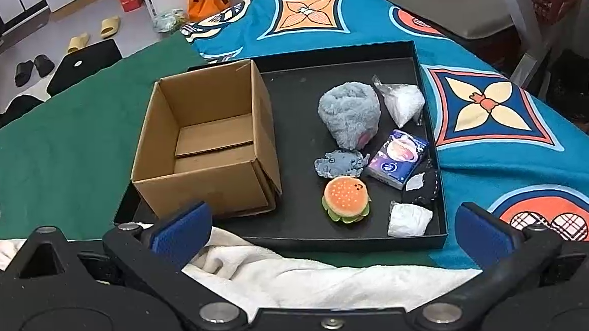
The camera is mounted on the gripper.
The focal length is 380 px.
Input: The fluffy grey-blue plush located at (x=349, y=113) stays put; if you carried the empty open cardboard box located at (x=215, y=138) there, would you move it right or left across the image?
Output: right
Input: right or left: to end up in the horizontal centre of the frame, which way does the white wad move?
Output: left
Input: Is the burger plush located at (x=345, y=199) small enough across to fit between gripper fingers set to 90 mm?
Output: yep
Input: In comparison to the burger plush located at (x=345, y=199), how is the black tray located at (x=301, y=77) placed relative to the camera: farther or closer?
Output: farther
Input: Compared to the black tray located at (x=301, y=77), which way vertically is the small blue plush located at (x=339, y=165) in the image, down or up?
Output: down
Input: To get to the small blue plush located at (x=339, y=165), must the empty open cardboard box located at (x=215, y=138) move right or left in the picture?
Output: right
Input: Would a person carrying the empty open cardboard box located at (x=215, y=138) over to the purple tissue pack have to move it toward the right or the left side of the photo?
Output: right
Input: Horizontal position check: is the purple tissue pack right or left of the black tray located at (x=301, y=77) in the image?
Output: right
